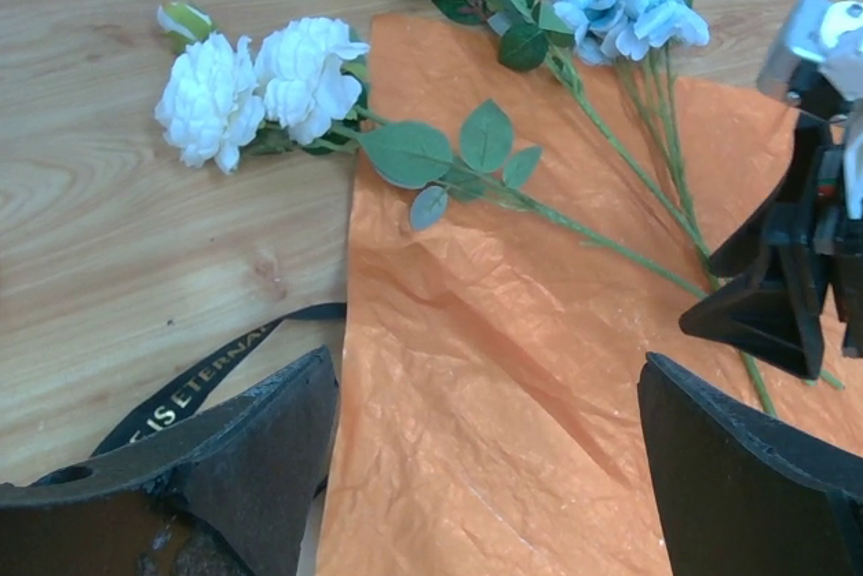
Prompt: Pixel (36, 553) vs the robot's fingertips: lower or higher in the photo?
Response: lower

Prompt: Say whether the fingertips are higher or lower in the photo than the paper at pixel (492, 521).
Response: higher

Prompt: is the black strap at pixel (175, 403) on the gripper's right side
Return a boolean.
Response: false

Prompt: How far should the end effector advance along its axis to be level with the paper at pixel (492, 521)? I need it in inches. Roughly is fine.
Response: 1

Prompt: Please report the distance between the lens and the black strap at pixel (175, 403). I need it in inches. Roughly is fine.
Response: 12

